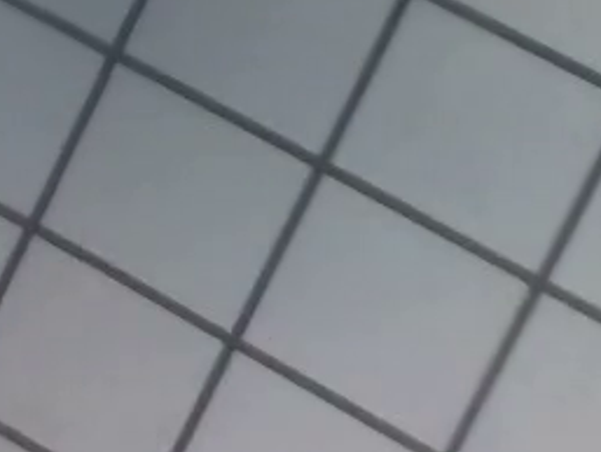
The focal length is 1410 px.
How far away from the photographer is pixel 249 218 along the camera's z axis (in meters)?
0.30

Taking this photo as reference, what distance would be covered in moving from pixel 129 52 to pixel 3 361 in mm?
72

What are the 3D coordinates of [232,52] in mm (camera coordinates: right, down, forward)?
(-14, -36, 297)

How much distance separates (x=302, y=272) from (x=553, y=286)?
0.05 meters

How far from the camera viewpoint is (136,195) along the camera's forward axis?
0.30m

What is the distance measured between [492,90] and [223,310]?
0.07 m

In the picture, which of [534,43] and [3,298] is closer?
[534,43]

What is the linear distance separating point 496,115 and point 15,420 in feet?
0.40

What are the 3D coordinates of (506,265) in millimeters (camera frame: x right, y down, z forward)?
(41, 8, 283)

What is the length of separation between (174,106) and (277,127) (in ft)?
0.08

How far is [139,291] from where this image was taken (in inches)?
11.93

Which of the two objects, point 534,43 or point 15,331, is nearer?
point 534,43

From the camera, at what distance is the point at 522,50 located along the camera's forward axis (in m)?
0.28

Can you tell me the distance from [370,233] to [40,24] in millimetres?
85

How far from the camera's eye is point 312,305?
0.29 metres

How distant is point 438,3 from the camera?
0.29 meters

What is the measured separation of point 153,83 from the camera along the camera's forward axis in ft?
0.99

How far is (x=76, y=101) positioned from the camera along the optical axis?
30.7 cm

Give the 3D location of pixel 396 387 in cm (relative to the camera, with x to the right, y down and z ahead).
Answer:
(2.0, 3.3, 28.9)

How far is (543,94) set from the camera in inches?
11.08
